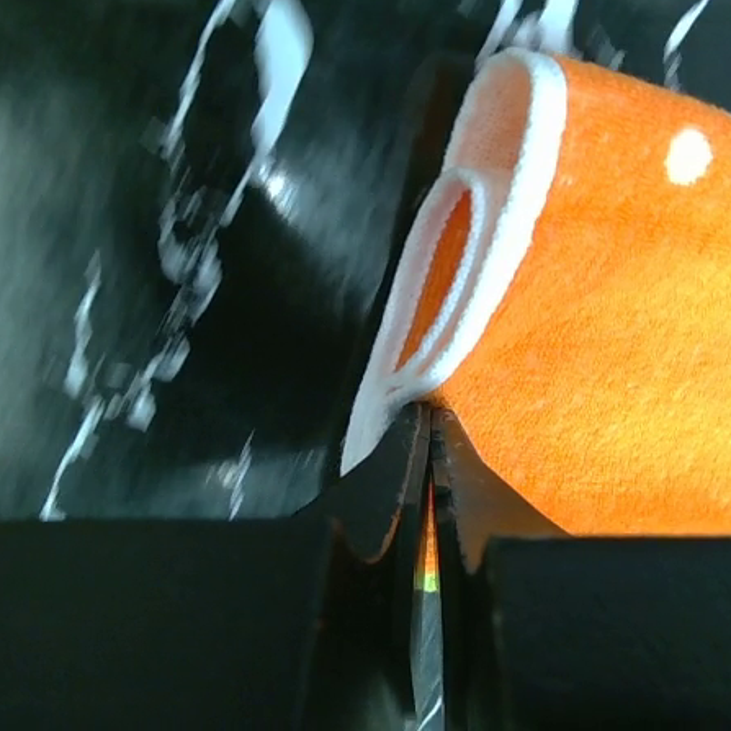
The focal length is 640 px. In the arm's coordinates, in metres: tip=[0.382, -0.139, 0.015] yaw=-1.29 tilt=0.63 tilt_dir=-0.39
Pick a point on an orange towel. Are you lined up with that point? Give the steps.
Orange towel: pixel (681, 322)
Spot straight below the gripper: (416, 413)
Offset right in the image ~ 0.067 m
Offset up in the image ~ 0.019 m
Image right, in the arm's axes = (cos(yaw), sin(yaw)) = (cos(-1.29), sin(-1.29)) = (0.277, -0.961)
Image up, in the arm's axes = (-sin(yaw), cos(yaw)) = (0.961, 0.277)
Move = offset right * image right + offset up * image up = 0.067 * (0.277, -0.961) + 0.019 * (0.961, 0.277) = (0.037, -0.059) m
Goal = tip + move = (0.382, -0.139) + (0.037, -0.059) = (0.419, -0.198) m
Length of the move = sqrt(0.037**2 + (-0.059)**2) = 0.070 m
Lined up (within 0.02 m)? 0.070 >= 0.02, so no
